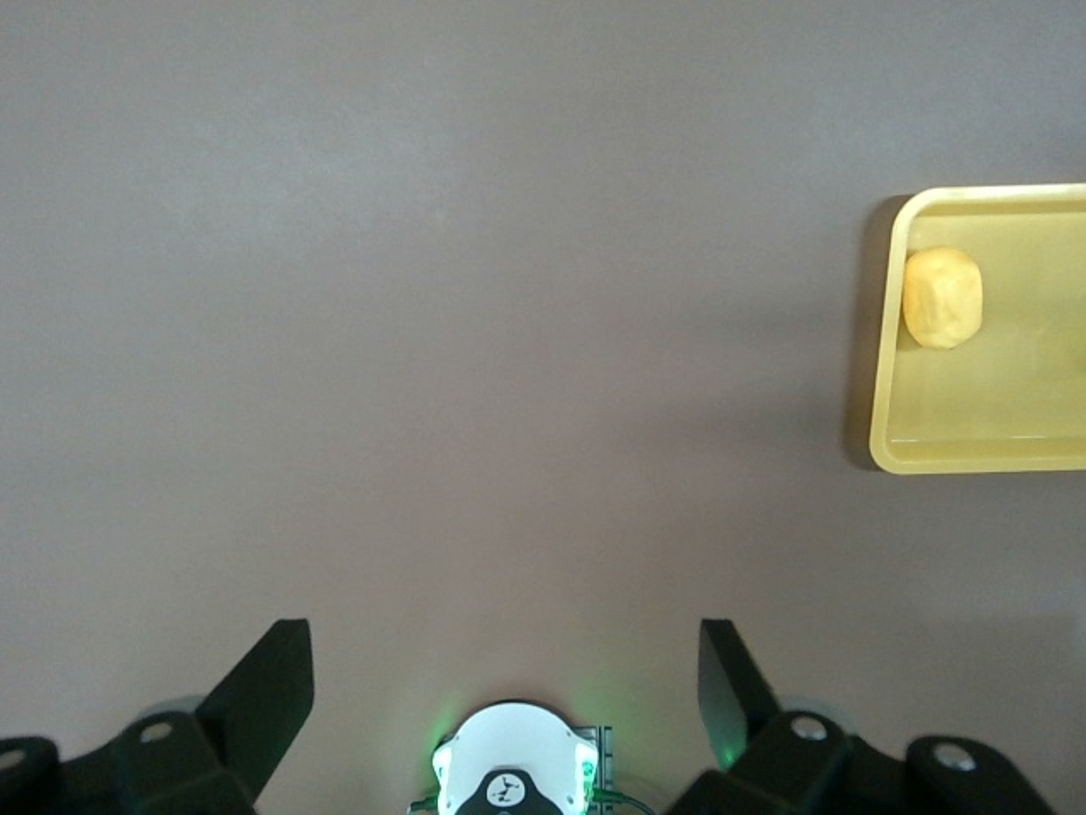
At full length, the potato measures close to 0.087 metres.
The tray has a depth from the camera of 0.624 metres.
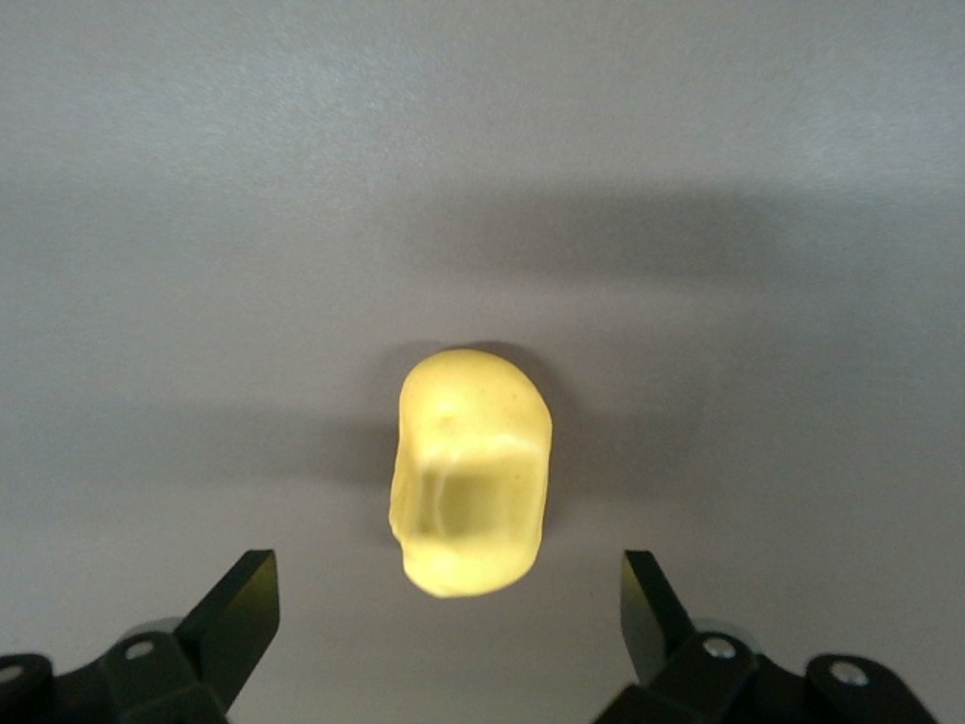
The potato has a depth from the camera of 0.174 metres.
